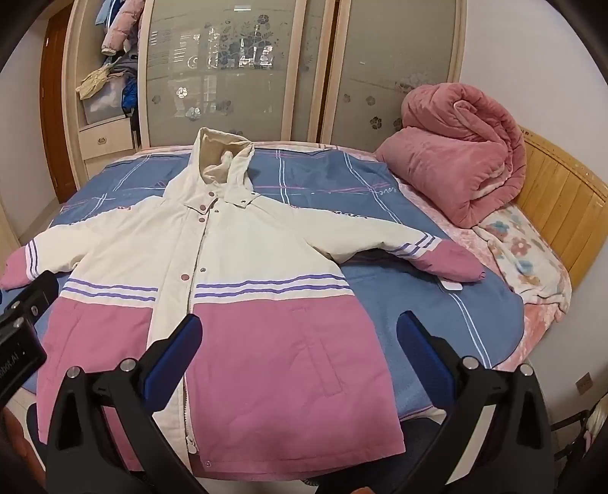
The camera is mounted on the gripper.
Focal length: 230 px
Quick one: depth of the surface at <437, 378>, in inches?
The surface at <437, 378> sits about 3 in away.

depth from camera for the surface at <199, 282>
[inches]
15 in from the camera.

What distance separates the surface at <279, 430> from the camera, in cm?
It's roughly 21 cm from the lens.

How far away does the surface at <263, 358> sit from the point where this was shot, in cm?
Estimated at 28 cm.

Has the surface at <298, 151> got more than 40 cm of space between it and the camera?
Yes.

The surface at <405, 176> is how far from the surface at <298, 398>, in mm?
I get 946 mm.

